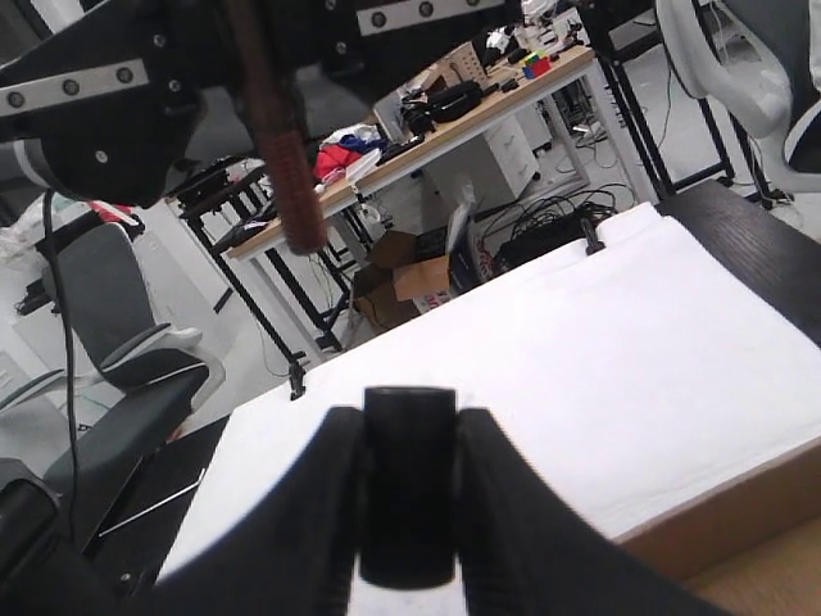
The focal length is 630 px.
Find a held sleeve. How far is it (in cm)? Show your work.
Pixel: (407, 488)
Opposite edges: (407, 589), (409, 387)
Span in the image = √((409 - 407)² + (589 - 387)²) = 202 px
Physical span ≈ 3.3 cm
Distance from the camera = focal length · physical span / span in the image = 630 · 3.3 / 202 = 10.3 cm
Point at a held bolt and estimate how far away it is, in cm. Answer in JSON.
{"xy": [286, 154], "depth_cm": 12.9}
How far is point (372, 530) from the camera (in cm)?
10.7
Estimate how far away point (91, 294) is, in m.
2.210
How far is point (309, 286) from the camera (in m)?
3.429
